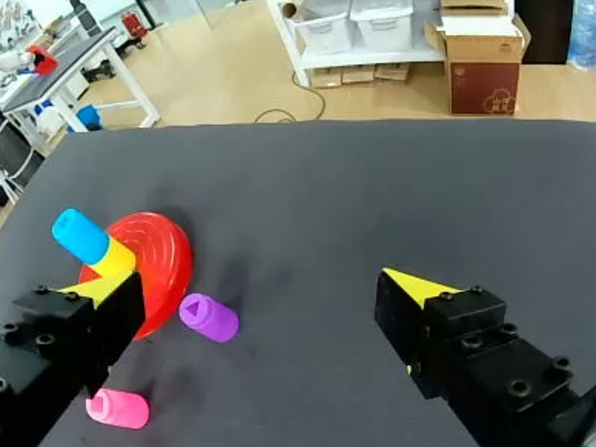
From the lens, the spot at pixel (228, 401) is about 263 mm away.
Of the spot at pixel (430, 54) and the spot at pixel (214, 82), the one with the larger depth is the spot at pixel (214, 82).
The camera sees the spot at pixel (489, 57) at a depth of 1007 mm.
Checking the spot at pixel (252, 158) against the spot at pixel (338, 326), the farther from the camera turns out to be the spot at pixel (252, 158).
The straight-line distance between the spot at pixel (489, 57) and the spot at pixel (252, 158) is 1155 mm.
Seen from the camera, the spot at pixel (220, 5) lies at a depth of 3205 mm.
